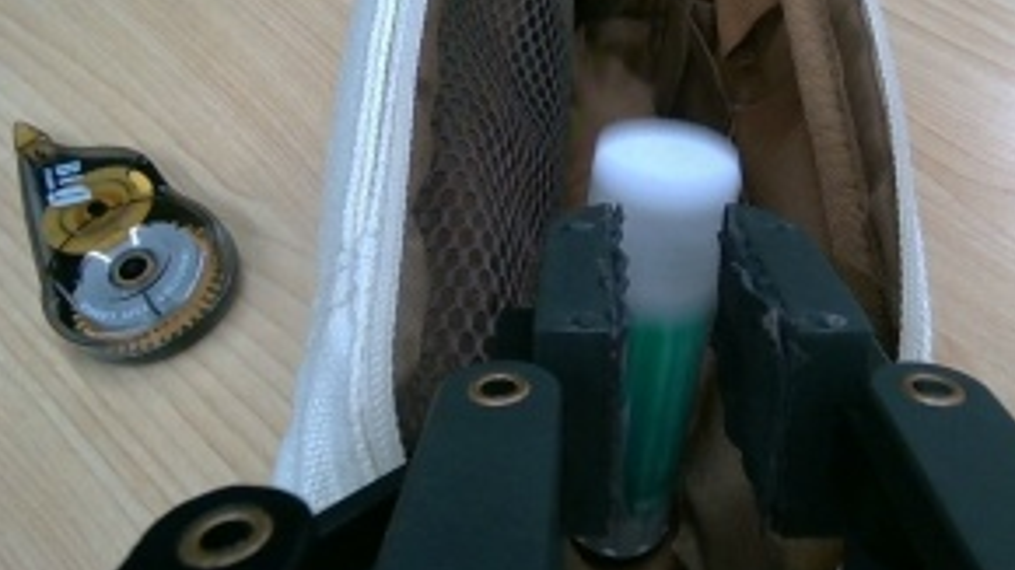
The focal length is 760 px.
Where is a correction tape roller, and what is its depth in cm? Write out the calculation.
Pixel: (131, 250)
Opposite edges: (31, 250), (214, 220)
Size in pixels = sqrt((214 - 31)^2 + (250 - 220)^2) = 185 px
Actual size ≈ 5.2 cm
Distance from the camera = focal length * actual size / size in pixels = 760 * 5.2 / 185 = 21.4 cm
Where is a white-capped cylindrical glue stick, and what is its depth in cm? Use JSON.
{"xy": [677, 204], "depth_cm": 10.1}
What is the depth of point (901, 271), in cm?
10.1
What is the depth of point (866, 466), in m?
0.07
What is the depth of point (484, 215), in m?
0.12
